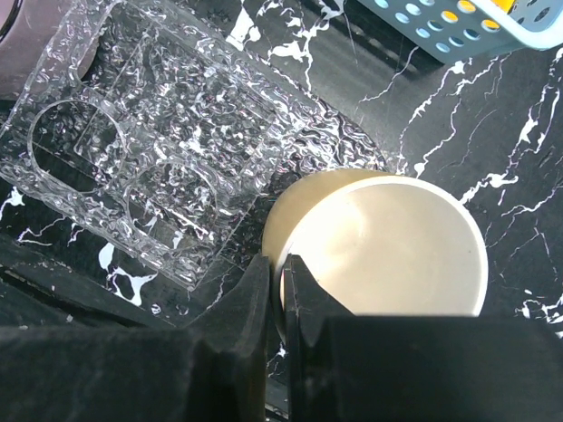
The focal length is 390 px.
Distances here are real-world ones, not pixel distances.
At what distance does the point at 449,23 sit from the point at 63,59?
0.588 ft

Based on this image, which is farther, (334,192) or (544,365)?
(334,192)

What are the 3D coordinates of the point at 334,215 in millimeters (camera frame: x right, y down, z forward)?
(27, 3, 203)

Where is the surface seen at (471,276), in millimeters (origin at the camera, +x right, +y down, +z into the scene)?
(72, 25, 147)

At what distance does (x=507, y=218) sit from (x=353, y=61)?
5.99 inches

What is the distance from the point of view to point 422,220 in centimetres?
16.4

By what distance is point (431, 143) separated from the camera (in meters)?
0.258

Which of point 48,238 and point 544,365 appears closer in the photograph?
point 544,365

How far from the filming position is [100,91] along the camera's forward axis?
0.205 m

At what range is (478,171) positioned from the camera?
264mm

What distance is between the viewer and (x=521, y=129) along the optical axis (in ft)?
0.862

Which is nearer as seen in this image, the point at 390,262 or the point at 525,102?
the point at 390,262

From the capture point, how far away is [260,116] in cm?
23.9

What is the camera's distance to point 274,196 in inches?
9.90

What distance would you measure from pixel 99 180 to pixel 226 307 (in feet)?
0.602

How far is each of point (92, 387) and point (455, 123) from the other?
271 mm

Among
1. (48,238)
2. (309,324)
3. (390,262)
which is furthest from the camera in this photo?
(48,238)

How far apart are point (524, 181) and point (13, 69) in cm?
30.2

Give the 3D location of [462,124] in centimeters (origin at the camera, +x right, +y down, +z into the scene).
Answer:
(12.0, -5.7, 25.8)

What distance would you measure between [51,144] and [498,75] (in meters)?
0.286

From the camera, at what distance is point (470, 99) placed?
25.6 cm

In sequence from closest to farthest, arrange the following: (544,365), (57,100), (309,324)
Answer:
(544,365), (309,324), (57,100)

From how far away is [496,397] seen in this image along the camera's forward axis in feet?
0.098
